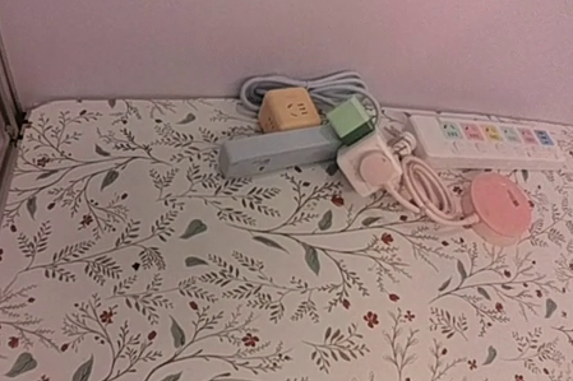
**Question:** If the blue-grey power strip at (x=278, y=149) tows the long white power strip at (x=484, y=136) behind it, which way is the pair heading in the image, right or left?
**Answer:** Left.

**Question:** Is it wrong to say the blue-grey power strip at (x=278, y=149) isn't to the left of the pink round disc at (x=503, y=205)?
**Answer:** Yes.

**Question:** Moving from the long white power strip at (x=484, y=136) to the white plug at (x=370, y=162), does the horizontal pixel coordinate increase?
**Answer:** No.

